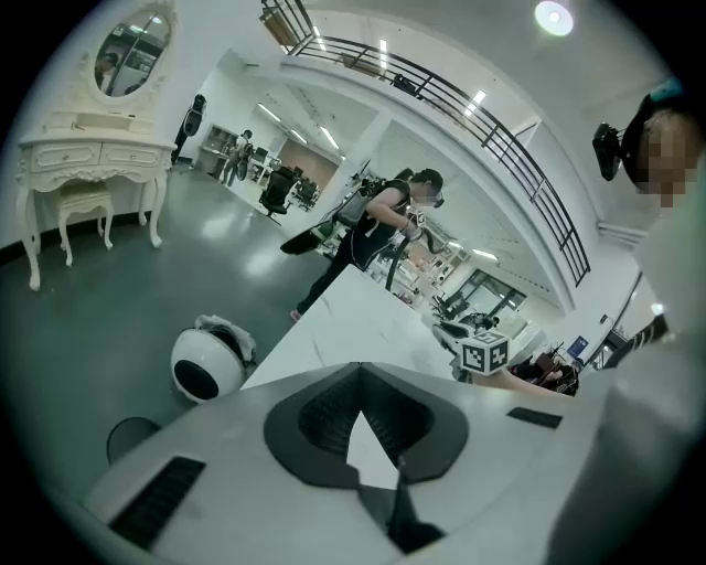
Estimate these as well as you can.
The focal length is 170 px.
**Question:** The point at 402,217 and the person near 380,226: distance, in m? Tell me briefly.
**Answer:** The Euclidean distance from the point at 402,217 to the person near 380,226 measures 0.169 m.

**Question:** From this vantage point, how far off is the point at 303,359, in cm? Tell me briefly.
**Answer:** Seen from the camera, the point at 303,359 lies at a depth of 22.7 cm.

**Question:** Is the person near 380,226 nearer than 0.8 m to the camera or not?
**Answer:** No

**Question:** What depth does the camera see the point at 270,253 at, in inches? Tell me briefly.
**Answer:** The range from the camera to the point at 270,253 is 72.0 in.

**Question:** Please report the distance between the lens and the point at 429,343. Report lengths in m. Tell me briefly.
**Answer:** Relative to the camera, the point at 429,343 sits at a depth of 0.565 m.

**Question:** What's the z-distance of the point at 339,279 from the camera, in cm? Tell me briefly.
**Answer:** In camera coordinates, the point at 339,279 has a depth of 53.7 cm.

